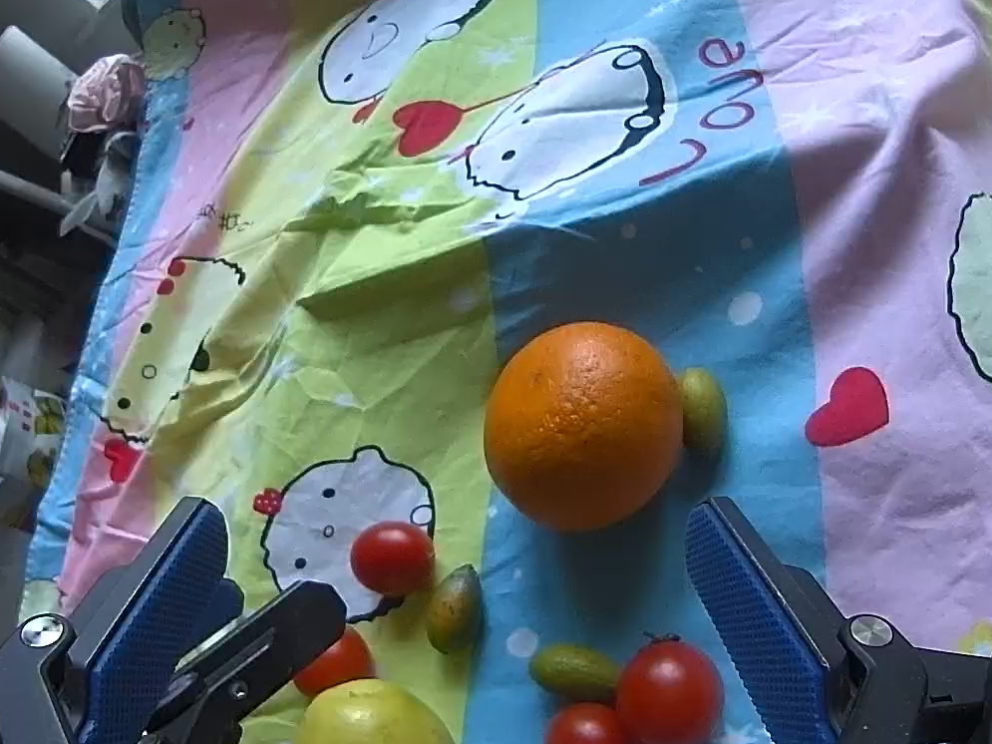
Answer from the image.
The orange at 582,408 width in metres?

0.060 metres

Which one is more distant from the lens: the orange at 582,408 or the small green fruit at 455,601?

the small green fruit

